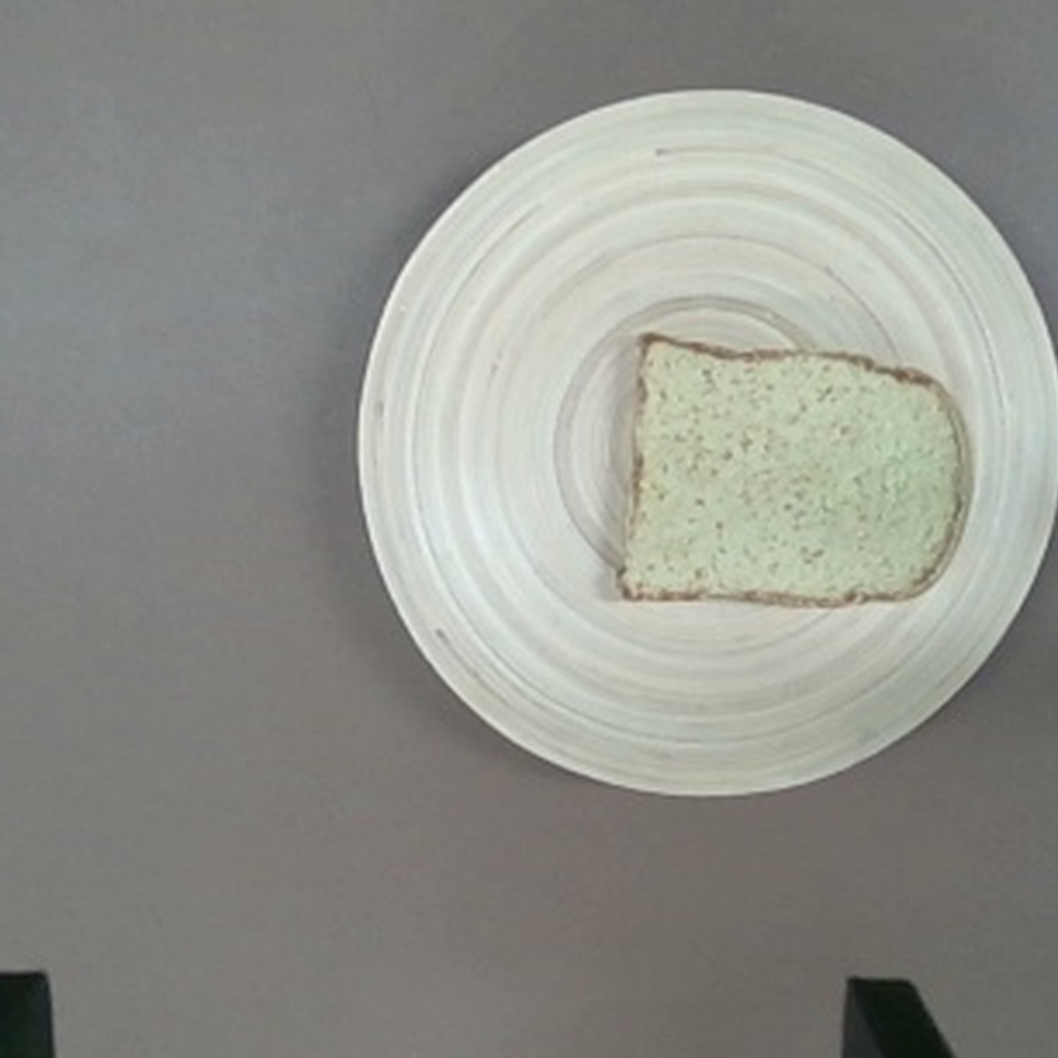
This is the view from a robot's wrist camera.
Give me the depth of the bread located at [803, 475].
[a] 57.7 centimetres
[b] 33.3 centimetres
[a]
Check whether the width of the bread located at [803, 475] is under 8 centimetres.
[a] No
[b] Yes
[a]
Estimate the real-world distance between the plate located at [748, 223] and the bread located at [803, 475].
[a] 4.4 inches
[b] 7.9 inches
[a]
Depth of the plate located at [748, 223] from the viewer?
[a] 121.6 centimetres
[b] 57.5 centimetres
[b]
